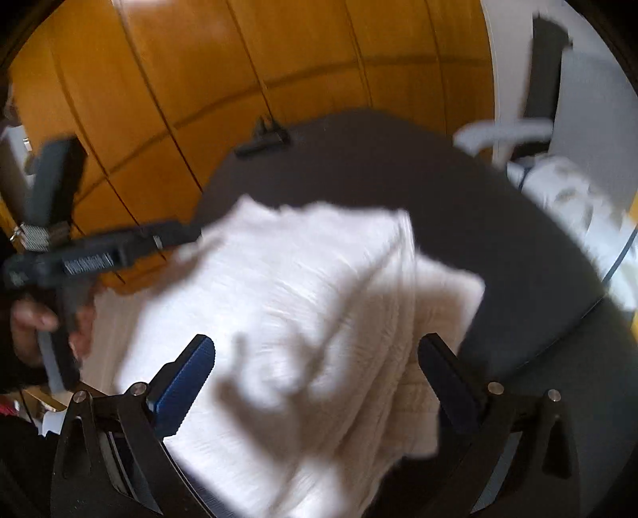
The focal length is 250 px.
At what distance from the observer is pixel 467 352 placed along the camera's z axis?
0.154m

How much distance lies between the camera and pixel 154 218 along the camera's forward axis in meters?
0.862

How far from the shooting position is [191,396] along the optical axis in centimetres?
8.0

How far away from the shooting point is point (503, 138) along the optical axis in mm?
434

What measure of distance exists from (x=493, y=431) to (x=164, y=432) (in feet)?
0.331

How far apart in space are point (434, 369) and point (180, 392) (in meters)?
0.101

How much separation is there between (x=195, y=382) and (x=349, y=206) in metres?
0.284

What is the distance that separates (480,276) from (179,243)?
0.282 m

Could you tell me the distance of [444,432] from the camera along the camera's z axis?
11.8 centimetres

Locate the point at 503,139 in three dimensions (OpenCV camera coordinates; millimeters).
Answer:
(495, -336, 433)

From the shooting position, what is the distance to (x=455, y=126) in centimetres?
83.0

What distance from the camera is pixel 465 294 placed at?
0.551 ft

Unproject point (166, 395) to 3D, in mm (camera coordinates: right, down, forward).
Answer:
(-50, 43, 63)

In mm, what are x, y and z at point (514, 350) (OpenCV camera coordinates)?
(158, 66, 138)

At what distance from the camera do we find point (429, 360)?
9.3 centimetres

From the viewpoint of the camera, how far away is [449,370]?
0.076 meters
